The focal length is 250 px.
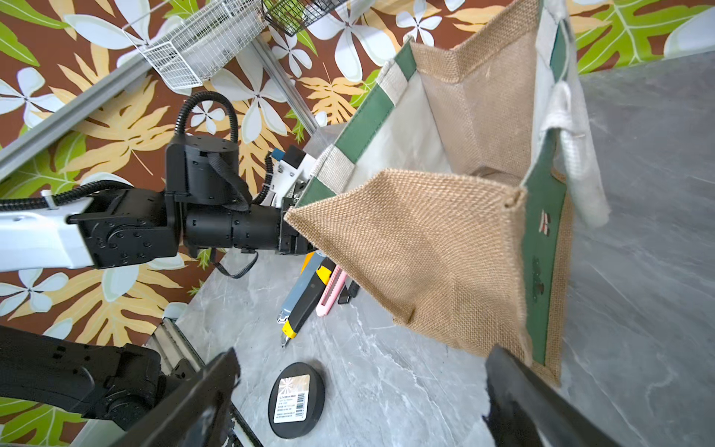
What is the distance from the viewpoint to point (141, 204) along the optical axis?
27.6cm

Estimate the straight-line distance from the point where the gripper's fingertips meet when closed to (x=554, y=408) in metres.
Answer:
0.06

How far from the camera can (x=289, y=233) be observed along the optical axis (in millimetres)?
314

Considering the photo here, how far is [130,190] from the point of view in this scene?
0.29 m

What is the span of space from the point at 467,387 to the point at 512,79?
314 millimetres

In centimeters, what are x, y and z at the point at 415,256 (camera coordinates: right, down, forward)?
(5.5, 2.9, 23.2)

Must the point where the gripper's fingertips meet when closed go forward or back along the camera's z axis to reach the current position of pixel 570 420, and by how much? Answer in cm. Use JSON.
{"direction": "back", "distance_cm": 3.5}

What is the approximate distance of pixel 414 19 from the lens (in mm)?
533

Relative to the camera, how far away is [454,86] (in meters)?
0.27

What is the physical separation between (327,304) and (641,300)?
0.38m

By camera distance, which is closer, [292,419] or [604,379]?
[604,379]

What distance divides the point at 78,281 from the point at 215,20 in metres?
0.66

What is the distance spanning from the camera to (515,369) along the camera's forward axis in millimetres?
78

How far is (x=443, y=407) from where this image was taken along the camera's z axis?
0.896ft

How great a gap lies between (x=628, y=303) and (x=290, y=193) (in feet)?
1.31

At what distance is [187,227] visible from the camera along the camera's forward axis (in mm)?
291

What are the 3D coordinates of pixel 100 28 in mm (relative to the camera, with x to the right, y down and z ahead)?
(-532, -376, 520)

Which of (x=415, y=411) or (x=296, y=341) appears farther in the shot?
(x=296, y=341)

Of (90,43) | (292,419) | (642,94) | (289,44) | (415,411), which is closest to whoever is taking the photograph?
(415,411)

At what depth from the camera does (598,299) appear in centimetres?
26.1

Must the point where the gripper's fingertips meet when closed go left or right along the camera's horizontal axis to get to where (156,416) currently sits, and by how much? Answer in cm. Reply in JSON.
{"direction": "left", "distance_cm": 5.3}

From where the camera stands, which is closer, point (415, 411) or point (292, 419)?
point (415, 411)

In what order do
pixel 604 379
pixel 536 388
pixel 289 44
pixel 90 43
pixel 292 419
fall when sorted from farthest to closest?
pixel 289 44 → pixel 90 43 → pixel 292 419 → pixel 604 379 → pixel 536 388

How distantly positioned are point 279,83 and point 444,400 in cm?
90.6

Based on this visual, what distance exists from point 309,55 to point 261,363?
744 millimetres

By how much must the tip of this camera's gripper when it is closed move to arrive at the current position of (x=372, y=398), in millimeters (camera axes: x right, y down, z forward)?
(20, 154, 218)

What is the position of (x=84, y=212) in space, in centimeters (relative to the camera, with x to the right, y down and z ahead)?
(-27.4, -1.0, 25.2)
